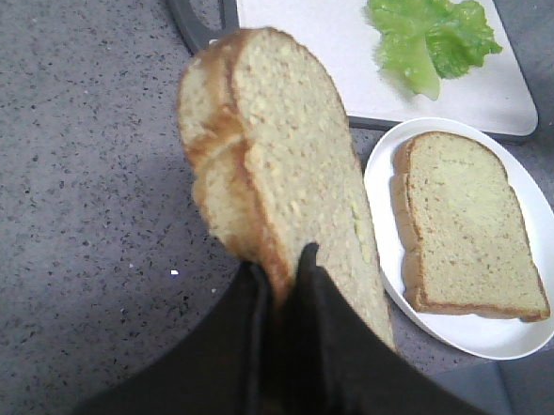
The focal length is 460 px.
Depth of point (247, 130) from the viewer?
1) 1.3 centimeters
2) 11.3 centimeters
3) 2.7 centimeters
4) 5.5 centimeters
2
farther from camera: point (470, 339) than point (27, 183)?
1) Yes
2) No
1
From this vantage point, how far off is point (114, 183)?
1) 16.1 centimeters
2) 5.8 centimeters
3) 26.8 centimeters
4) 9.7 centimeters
3
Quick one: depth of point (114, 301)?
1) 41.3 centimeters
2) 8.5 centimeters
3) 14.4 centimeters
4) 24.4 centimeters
4
